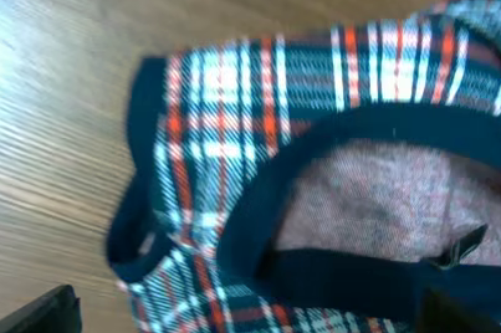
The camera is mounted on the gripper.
Query: Would the tool's pointing direction hit within 2 in of the plaid garment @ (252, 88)?
Result: Yes
Query: How far should I advance the hand so its fingertips are level with the plaid garment? (Unit: inches)
Result: 3.7 in in the pointing direction.
